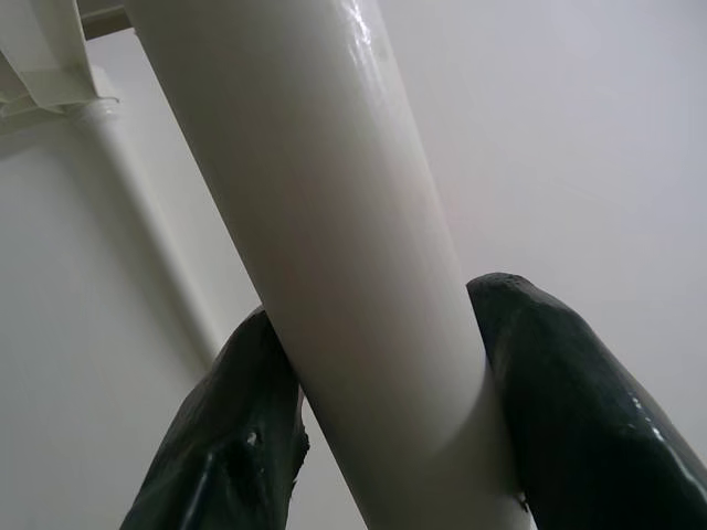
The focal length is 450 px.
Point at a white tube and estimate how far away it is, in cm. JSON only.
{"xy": [285, 94], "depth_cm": 5.7}
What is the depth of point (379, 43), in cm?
6.0
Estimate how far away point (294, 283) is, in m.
0.06
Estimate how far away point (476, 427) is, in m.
0.07
